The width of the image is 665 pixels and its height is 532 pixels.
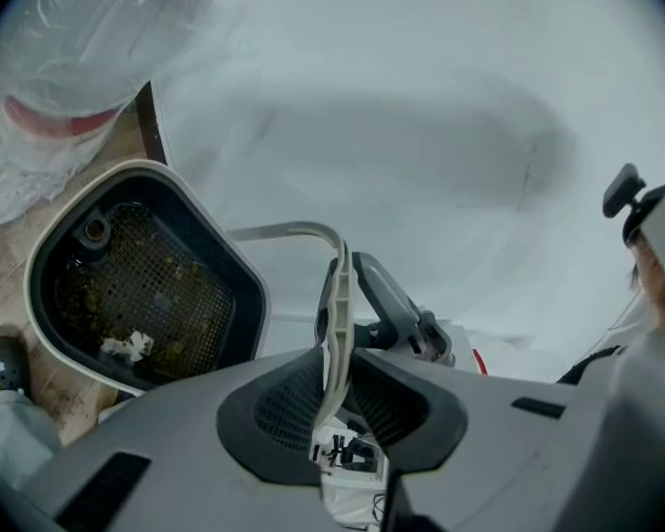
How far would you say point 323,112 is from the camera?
9.85 inches

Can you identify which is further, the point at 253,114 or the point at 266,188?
the point at 266,188

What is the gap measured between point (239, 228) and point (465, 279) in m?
0.57

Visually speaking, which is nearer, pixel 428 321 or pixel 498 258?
pixel 428 321

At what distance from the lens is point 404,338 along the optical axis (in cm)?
17.1

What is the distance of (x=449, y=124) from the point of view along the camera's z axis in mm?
225

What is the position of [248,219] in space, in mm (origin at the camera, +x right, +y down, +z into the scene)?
(-198, -108, 401)

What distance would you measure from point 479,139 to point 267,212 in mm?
439

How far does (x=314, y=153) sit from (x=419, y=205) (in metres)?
0.22

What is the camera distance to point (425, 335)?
0.18m

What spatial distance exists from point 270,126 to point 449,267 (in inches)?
18.74

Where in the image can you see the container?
(216,232)

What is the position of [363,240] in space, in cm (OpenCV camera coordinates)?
(6.6, -5.4, 38.3)

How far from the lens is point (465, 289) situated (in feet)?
1.34

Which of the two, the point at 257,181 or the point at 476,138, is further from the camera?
the point at 257,181

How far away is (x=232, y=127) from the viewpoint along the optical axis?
278mm

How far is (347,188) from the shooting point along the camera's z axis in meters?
0.33

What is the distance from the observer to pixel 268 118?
26.4 centimetres
